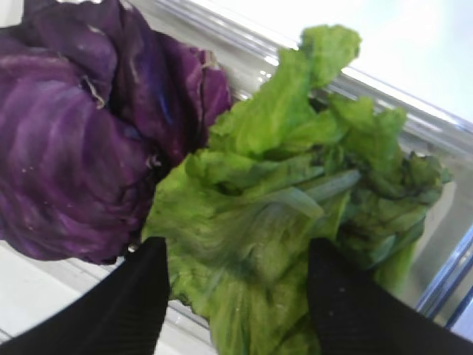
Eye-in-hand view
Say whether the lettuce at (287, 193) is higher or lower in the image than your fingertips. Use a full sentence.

The lettuce at (287, 193) is higher in the image.

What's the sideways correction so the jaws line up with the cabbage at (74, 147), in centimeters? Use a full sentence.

The lateral move that lines the hand up with the cabbage at (74, 147) is 6 cm to the left.

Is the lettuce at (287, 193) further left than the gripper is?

no

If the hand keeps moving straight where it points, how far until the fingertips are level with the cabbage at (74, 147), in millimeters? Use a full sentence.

Moving straight along its axis, the tool tip reaches the level of the cabbage at (74, 147) after 18 mm.

